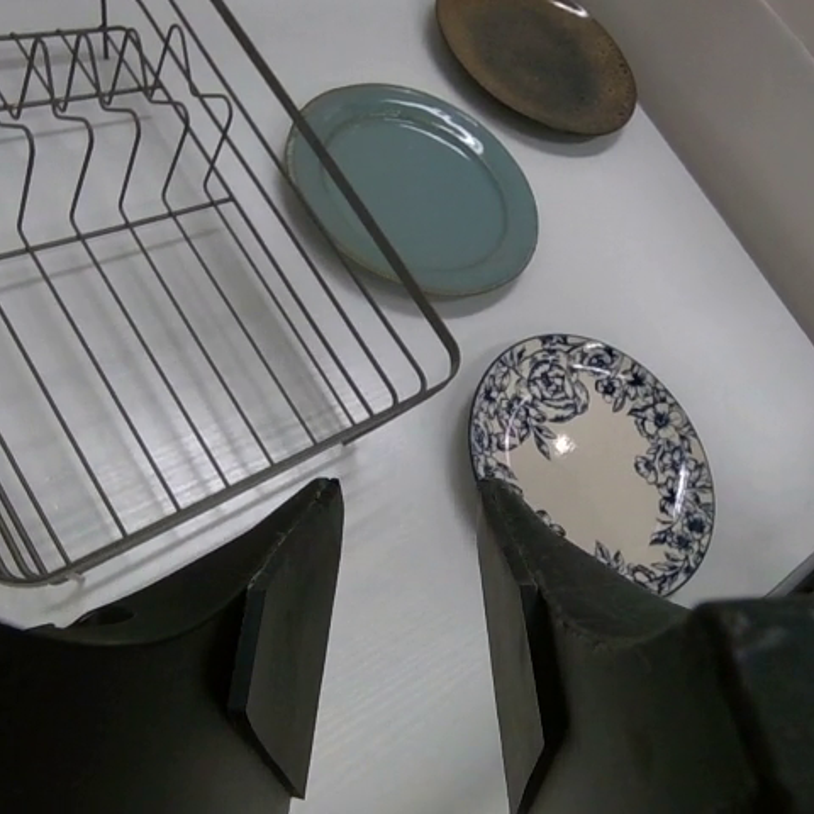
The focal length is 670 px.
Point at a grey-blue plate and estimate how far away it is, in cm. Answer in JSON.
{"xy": [436, 178], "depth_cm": 57.6}
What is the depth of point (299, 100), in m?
0.561
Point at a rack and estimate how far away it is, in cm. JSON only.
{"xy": [131, 331], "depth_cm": 41.7}
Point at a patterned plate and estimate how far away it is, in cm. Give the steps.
Position in the image: (575, 424)
Endpoints: (487, 370), (712, 528)
Apparent size = sqrt((712 - 487)^2 + (528 - 370)^2) = 275 px
Actual size: about 21.3 cm
Distance = focal length * actual size / apparent size = 670 * 21.3 / 275 = 51.9 cm
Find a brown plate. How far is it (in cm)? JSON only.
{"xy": [538, 55], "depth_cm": 71.6}
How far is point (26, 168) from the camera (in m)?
0.436
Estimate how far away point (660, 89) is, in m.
0.792
